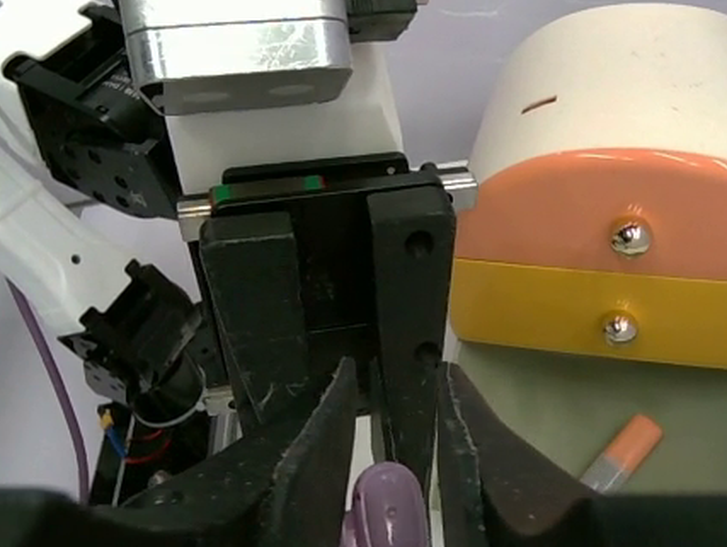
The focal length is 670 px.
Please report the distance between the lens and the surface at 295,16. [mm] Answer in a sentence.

The surface at 295,16 appears at a camera distance of 127 millimeters.

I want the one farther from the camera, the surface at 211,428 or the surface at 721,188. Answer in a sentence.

Ranking the surface at 211,428 and the surface at 721,188 by depth, the farther comes out as the surface at 211,428.

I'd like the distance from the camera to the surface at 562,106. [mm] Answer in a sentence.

Seen from the camera, the surface at 562,106 lies at a depth of 367 millimeters.

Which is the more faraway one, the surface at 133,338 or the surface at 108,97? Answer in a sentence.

Given the surface at 133,338 and the surface at 108,97, the farther one from the lens is the surface at 133,338.

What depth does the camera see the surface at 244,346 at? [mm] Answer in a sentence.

The distance between the lens and the surface at 244,346 is 170 millimeters.

